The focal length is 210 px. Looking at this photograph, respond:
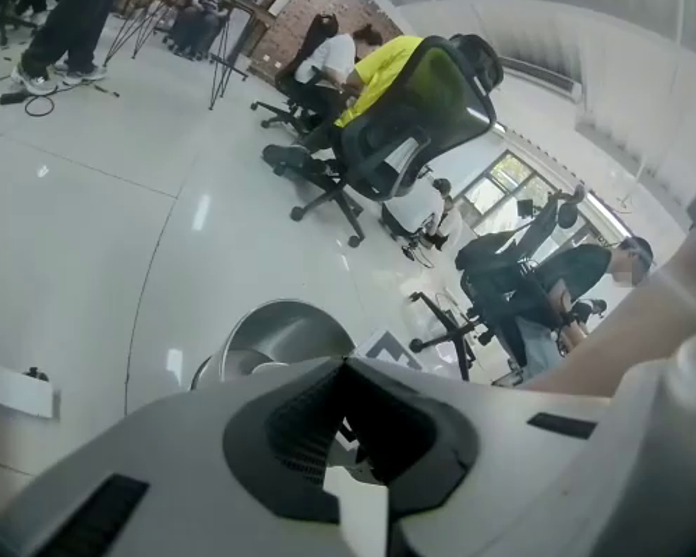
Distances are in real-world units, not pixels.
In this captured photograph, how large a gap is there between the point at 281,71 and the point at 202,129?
0.97 meters

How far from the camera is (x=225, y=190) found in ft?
2.46

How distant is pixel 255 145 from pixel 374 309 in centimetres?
122.7

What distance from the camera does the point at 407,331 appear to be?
108.9cm

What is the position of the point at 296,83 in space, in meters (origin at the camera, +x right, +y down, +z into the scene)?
(-0.405, -1.500, 1.196)

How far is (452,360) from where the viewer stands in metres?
1.25

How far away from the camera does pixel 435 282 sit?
1.88 m

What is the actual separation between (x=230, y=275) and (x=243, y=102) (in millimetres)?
1909

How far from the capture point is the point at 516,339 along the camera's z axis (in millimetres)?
802

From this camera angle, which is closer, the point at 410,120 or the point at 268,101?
the point at 410,120

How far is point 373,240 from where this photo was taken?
1.47m

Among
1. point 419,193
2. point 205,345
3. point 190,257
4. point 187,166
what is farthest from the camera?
point 419,193

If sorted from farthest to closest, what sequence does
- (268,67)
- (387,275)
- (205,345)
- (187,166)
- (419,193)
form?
(268,67), (419,193), (387,275), (187,166), (205,345)

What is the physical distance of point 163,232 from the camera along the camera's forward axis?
0.49 metres

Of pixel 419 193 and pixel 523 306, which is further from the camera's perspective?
pixel 419 193

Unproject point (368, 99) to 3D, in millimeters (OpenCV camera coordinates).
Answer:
(95, -774, 723)

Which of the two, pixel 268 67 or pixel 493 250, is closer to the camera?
pixel 493 250

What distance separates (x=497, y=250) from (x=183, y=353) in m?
1.33

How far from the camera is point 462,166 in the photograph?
4510 millimetres

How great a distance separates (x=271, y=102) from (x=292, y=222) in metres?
2.24

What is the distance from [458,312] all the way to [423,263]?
55.8 centimetres

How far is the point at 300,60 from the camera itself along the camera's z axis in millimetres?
1101

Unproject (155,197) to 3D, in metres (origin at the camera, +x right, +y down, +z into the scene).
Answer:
(-0.626, -0.241, 0.504)
